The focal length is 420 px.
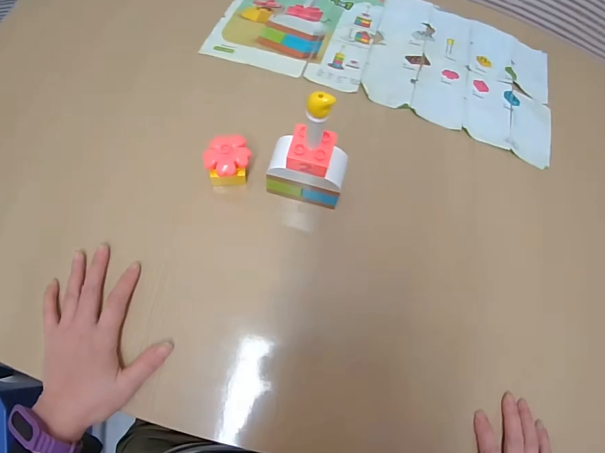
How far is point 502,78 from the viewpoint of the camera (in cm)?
45.3

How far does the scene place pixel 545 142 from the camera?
429 mm

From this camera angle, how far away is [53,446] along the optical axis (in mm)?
242

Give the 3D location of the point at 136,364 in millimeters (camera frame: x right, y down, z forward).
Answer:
(-136, 110, 311)

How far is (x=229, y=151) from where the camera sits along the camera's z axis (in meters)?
0.353

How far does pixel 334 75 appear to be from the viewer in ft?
1.417

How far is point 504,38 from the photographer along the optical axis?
0.479 m

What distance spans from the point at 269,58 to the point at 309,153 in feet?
0.599

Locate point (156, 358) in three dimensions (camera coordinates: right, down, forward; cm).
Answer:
(-12.0, 10.6, 31.9)

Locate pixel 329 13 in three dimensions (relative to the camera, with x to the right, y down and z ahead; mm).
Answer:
(31, -260, 463)

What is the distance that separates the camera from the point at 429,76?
1.452 feet

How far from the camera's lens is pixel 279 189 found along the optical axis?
0.365 metres

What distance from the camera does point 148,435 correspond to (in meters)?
0.429
